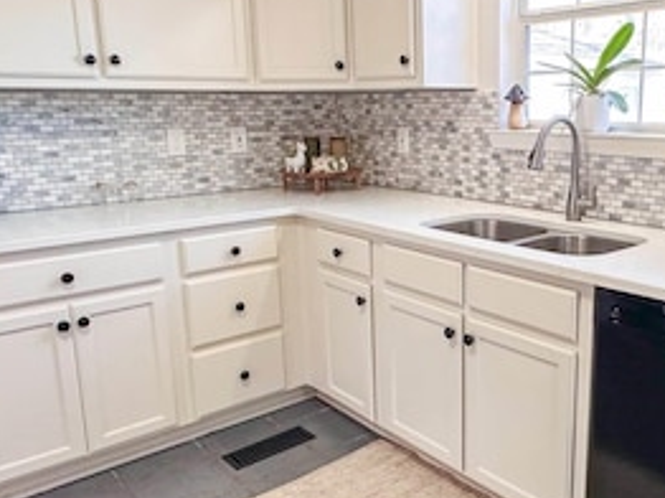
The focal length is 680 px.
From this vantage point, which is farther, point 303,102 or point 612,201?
point 303,102

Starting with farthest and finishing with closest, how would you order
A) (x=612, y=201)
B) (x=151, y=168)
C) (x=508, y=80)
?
(x=151, y=168) > (x=508, y=80) > (x=612, y=201)

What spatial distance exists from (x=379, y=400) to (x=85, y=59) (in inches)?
65.4

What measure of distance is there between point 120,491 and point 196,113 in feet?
5.29

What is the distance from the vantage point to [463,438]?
2.15 metres

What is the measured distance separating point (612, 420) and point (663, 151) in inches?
35.9

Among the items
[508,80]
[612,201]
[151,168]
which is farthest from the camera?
[151,168]

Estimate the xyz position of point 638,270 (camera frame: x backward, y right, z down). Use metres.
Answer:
(-1.59, 0.78, 0.05)

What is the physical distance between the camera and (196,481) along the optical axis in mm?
2543

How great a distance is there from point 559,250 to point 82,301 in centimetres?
162

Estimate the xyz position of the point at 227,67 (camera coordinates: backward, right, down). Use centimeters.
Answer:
(-300, -41, -77)

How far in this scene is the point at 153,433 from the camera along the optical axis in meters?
2.70

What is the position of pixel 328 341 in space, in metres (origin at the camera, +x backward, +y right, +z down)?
(-2.80, 0.01, 0.38)

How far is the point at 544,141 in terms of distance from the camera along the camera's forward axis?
2.22 metres

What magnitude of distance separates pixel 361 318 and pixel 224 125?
126 centimetres

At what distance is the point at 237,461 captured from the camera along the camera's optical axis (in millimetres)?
2653

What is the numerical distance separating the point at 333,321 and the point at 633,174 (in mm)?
1283

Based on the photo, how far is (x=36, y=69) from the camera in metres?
2.63

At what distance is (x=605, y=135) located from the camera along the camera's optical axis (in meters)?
2.20

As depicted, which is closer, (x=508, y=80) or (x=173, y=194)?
(x=508, y=80)

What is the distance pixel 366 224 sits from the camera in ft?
7.91

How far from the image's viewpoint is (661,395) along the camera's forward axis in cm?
150
